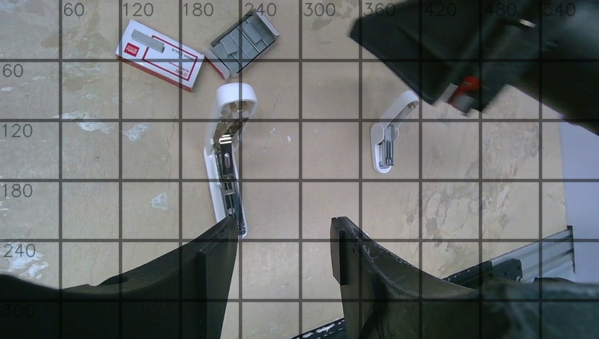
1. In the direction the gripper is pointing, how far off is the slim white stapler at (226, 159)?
4.5 inches.
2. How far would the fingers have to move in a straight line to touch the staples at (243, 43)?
9.6 inches.
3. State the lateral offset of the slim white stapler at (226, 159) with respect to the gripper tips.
Left by 2.5 inches.
